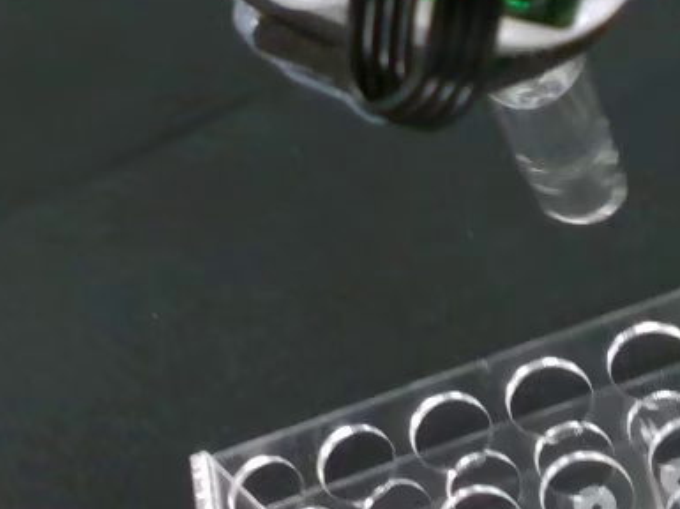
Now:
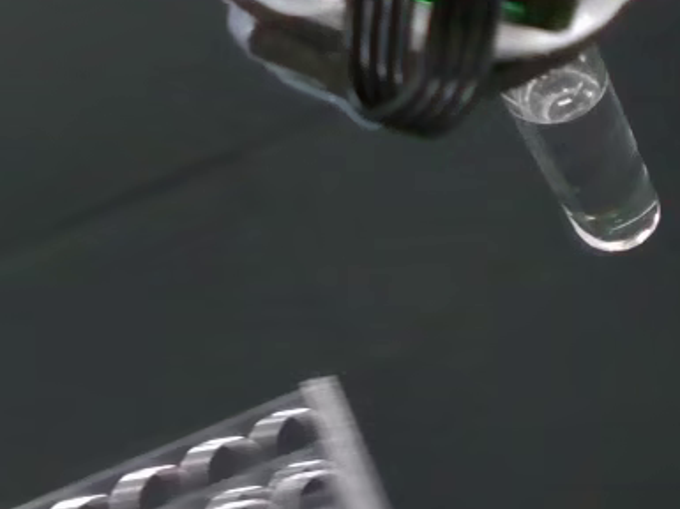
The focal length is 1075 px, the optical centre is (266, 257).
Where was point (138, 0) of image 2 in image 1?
out of view
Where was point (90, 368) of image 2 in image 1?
out of view
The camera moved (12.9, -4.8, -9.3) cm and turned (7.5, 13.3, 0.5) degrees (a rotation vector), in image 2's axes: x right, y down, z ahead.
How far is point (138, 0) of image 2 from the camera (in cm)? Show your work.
Match in image 1: out of view, so can't triangulate
Depth by eye: about 65.2 cm
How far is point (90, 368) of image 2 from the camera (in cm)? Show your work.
Match in image 1: out of view, so can't triangulate
Depth by eye: about 47.6 cm
